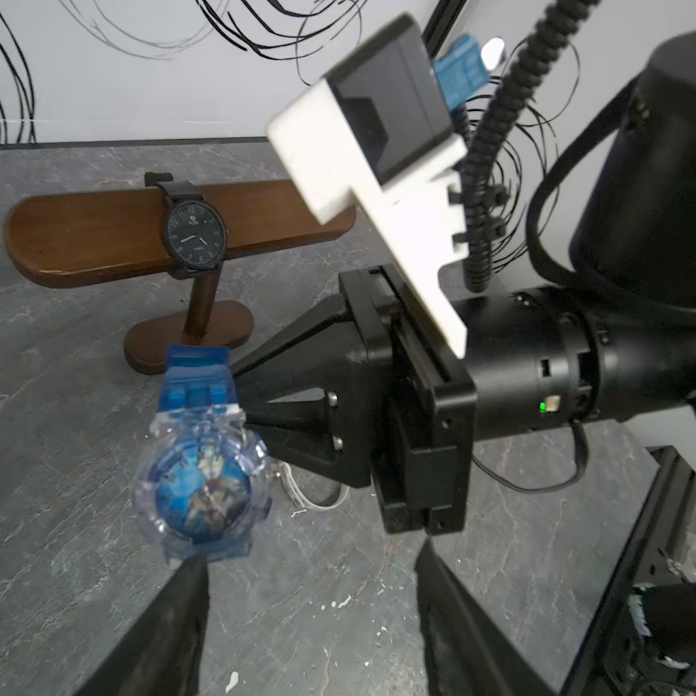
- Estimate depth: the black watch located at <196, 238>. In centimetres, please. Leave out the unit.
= 24.2
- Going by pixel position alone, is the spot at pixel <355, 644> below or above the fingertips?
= below
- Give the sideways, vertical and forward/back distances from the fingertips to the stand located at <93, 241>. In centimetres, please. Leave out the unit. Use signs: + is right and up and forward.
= (-12.0, 4.2, 15.6)
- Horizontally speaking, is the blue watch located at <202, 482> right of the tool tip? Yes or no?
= no
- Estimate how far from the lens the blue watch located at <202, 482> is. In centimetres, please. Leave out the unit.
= 10.1
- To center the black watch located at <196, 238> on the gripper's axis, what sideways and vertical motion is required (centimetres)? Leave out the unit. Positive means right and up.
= (-7.1, 3.7)
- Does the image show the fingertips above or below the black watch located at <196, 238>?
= below
